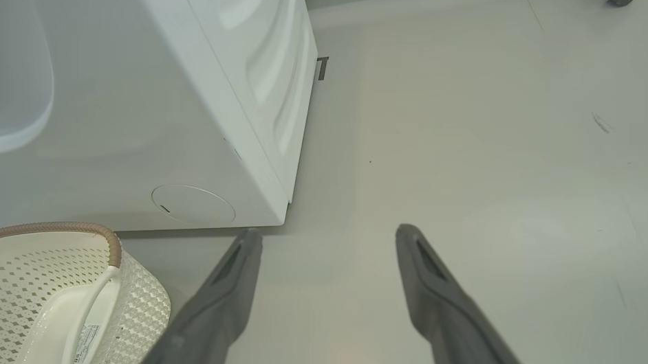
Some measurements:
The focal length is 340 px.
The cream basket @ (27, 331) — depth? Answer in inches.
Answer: 19.5 in.
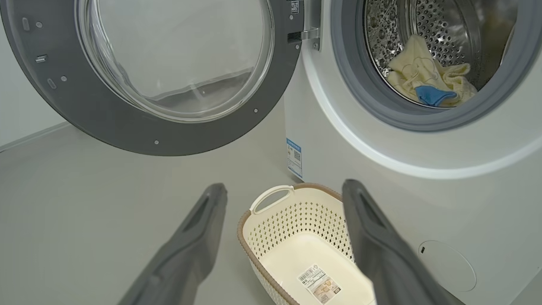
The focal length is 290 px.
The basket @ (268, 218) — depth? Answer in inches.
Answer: 25.1 in.
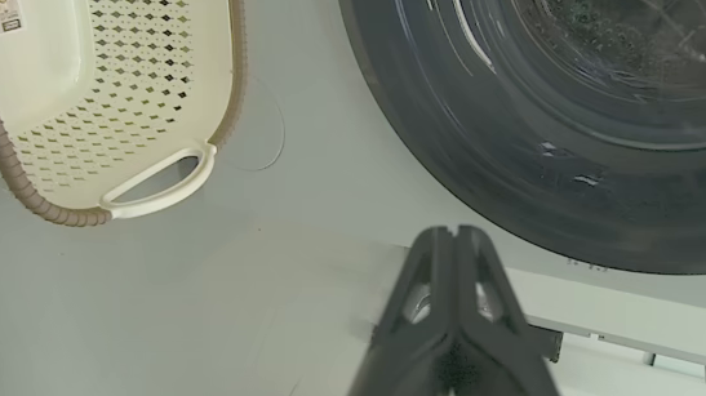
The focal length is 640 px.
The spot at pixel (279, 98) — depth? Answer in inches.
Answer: 22.4 in.
